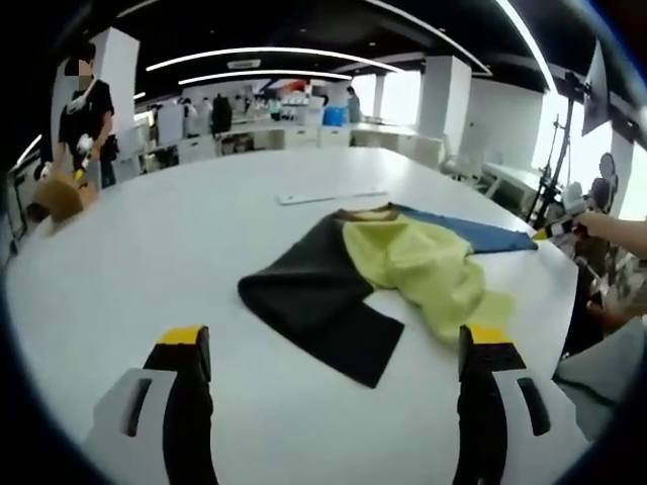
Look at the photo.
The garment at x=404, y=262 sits 10.8 in from the camera.
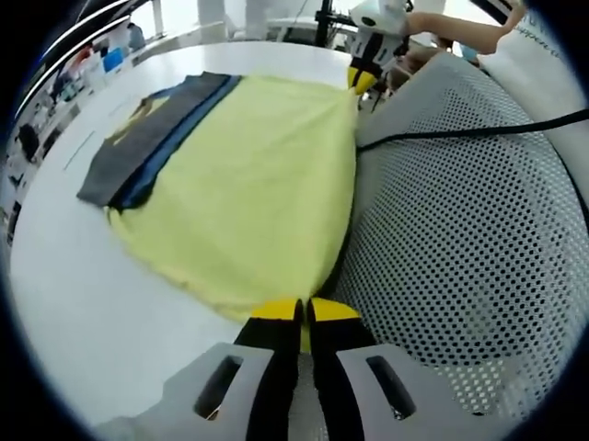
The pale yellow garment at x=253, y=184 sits 6.9 in from the camera.
